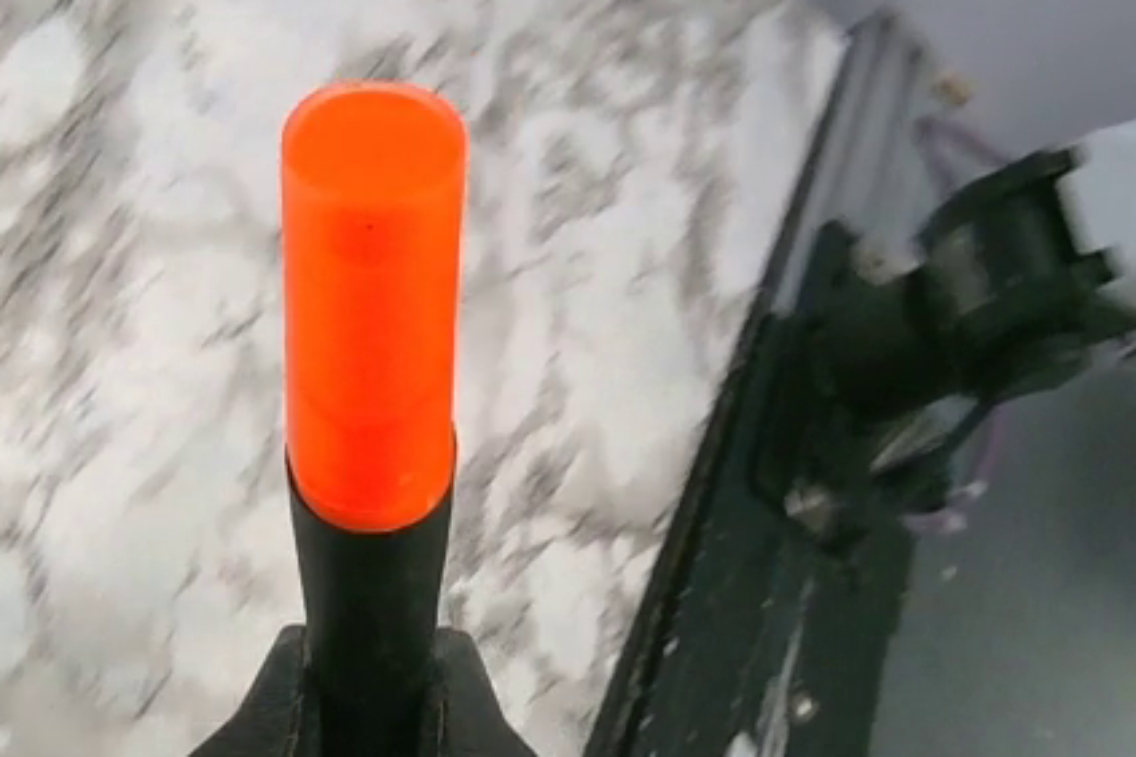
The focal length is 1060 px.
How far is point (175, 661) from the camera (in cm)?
31.6
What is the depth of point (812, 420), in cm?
51.3
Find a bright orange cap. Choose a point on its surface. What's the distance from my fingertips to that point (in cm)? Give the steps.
Where the fingertips would meet: at (388, 654), depth ≈ 14.9 cm
Bright orange cap: at (377, 151), depth ≈ 8.2 cm
Forward = object depth - fingertip depth = 8.2 - 14.9 = -6.7 cm
Right of the fingertips ≈ 0.2 cm
Down from the fingertips ≈ -4.8 cm
Distance = √(forward² + right² + down²) = √((-6.7)² + 0.2² + (-4.8)²) = 8.2 cm
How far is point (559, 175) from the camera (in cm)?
47.5
